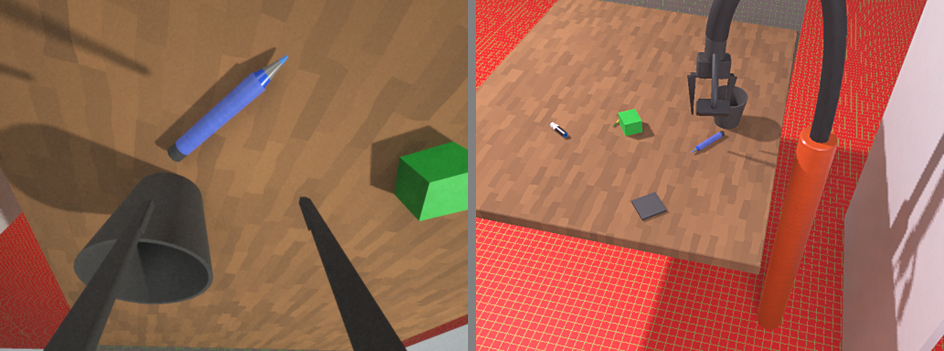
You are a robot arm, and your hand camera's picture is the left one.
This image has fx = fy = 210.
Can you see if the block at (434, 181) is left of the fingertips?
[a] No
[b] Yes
[a]
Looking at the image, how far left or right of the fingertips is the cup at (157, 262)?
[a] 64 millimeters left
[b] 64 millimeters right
[a]
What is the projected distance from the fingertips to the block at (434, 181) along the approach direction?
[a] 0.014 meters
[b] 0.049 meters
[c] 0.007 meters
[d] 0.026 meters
[b]
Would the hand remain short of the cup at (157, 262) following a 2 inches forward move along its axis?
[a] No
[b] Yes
[a]
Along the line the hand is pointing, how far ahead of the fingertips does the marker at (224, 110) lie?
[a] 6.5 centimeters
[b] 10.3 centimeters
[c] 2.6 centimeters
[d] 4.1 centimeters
[a]
